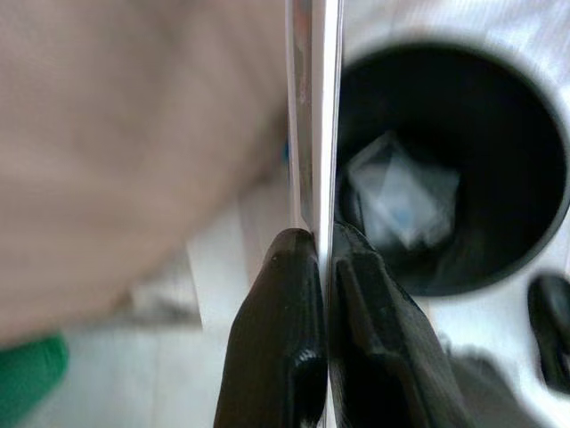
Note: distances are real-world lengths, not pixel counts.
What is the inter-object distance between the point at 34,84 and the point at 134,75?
0.072 m

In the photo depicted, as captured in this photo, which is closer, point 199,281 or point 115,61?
point 115,61

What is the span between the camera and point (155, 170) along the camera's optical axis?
41.2cm

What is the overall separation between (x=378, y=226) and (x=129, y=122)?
0.445 meters

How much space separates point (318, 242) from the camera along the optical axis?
0.080 metres

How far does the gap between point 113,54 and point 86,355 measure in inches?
30.36

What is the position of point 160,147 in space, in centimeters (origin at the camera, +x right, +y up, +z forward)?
(-13.5, 7.1, 38.3)

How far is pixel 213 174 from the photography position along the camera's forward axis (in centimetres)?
54.9

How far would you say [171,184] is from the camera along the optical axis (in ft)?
1.533

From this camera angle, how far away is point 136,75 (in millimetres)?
277

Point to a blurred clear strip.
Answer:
(313, 116)

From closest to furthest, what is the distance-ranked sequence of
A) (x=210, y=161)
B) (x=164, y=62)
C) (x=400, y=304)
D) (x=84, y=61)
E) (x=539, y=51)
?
(x=400, y=304)
(x=84, y=61)
(x=164, y=62)
(x=210, y=161)
(x=539, y=51)

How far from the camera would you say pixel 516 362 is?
0.586 m

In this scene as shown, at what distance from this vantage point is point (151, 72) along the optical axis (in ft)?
0.943

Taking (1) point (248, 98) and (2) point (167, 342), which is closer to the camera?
(1) point (248, 98)

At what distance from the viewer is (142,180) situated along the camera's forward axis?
407 millimetres

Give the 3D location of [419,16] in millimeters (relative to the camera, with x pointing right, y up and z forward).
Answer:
(244, 368, 666)

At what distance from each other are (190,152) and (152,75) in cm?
15.2
